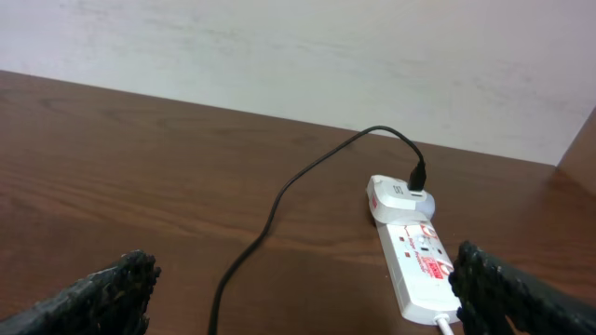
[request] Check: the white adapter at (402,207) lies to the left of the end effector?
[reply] Nope
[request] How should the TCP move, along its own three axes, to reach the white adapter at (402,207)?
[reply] 11.8 centimetres right, then 11.1 centimetres down, then 21.5 centimetres forward
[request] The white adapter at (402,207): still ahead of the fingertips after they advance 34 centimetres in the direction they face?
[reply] Nope
